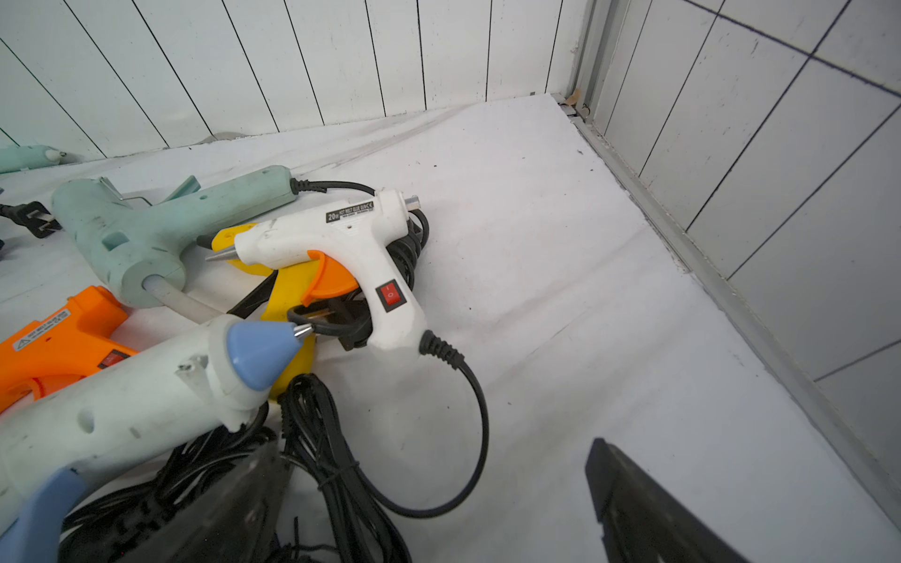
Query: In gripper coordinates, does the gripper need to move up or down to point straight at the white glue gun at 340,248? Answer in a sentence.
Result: In gripper coordinates, the vertical direction toward the white glue gun at 340,248 is up.
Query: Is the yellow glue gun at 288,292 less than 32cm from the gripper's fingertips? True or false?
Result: True
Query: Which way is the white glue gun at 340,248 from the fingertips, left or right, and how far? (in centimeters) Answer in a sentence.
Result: Measured left/right from the fingertips, the white glue gun at 340,248 sits 5.7cm left.
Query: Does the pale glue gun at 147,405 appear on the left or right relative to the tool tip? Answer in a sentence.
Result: Relative to my fingers, the pale glue gun at 147,405 is on my left.
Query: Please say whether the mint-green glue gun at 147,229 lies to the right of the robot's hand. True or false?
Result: False
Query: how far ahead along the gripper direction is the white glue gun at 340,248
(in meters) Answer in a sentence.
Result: The gripper's remaining advance to be level with the white glue gun at 340,248 is 0.102m.
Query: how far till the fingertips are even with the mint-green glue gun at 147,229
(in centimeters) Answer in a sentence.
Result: Projected onto the approach axis, the distance from the fingertips to the mint-green glue gun at 147,229 comes to 14.8cm.
